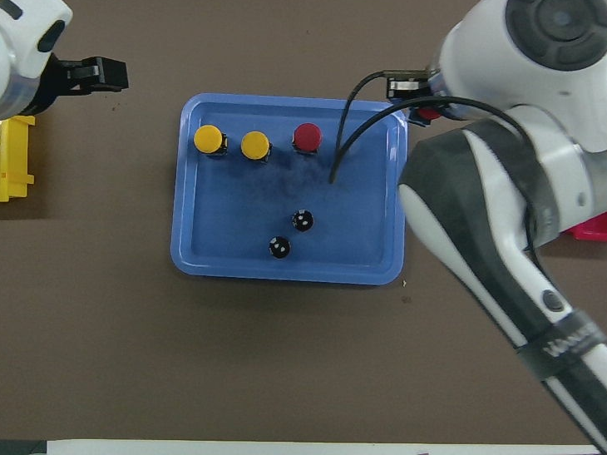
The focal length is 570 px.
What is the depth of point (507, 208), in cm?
37.5
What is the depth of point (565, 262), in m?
0.840
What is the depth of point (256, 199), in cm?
84.9
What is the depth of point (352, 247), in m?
0.843
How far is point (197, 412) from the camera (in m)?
0.814
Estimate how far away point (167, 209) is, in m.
0.840
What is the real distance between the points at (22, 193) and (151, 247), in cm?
20.5
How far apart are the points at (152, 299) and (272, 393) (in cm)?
21.9
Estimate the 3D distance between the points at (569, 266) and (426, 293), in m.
0.215
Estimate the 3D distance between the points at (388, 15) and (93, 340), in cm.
65.7
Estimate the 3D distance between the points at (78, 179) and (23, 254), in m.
0.135
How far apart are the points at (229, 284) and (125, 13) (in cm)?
44.5
